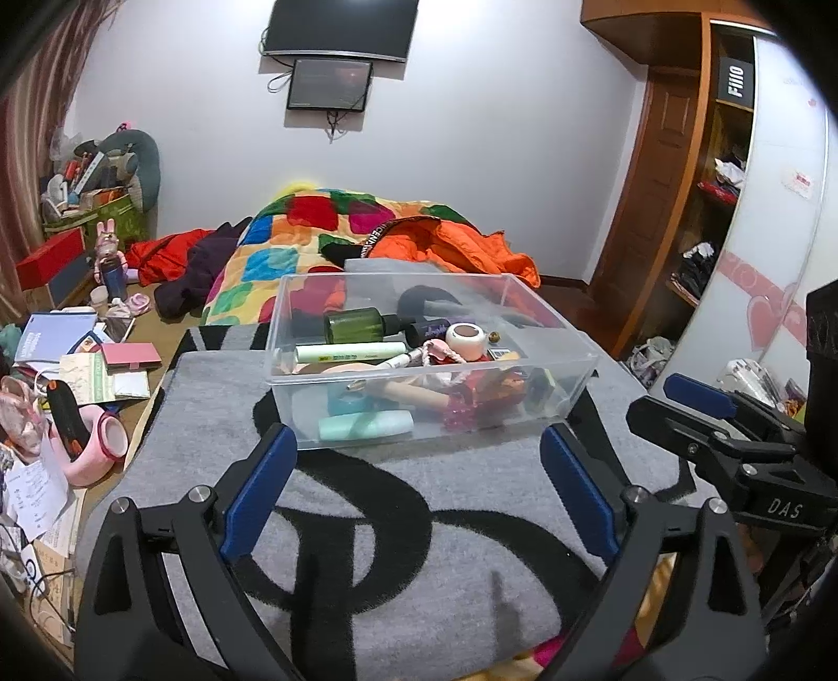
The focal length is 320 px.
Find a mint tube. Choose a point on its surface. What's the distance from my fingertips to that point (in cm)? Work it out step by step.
Where the fingertips would meet: at (419, 422), depth ≈ 13.1 cm
Mint tube: at (367, 423), depth ≈ 21.6 cm
Forward = object depth - fingertip depth = 21.6 - 13.1 = 8.5 cm
Right of the fingertips ≈ -3.6 cm
Down from the fingertips ≈ 2.4 cm
Straight-line distance = √(forward² + right² + down²) = √(8.5² + (-3.6)² + 2.4²) = 9.5 cm
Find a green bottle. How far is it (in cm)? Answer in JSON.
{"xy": [359, 325], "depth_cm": 30.5}
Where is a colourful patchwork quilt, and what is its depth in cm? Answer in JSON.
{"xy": [294, 246], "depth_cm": 72.8}
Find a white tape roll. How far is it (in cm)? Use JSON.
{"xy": [467, 341], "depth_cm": 31.2}
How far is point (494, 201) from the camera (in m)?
1.89
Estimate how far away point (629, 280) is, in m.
1.96
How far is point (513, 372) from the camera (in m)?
0.22
